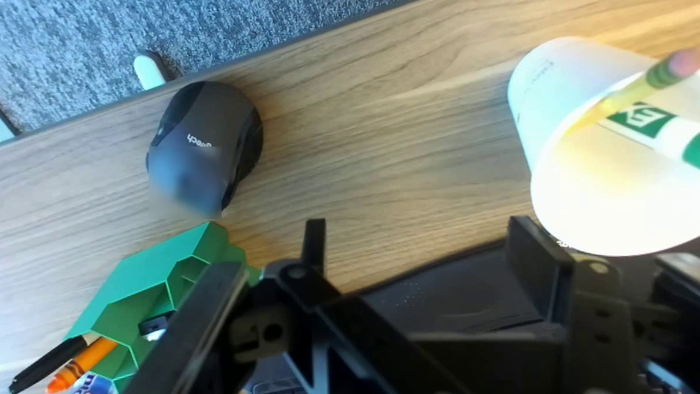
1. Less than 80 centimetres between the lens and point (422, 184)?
Yes.
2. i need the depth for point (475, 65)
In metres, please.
0.269 metres.
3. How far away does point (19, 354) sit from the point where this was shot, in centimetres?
47.1 centimetres.
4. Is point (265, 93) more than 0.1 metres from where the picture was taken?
Yes.
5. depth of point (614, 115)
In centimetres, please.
20.6 centimetres.
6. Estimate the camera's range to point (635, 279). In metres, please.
0.308 metres.
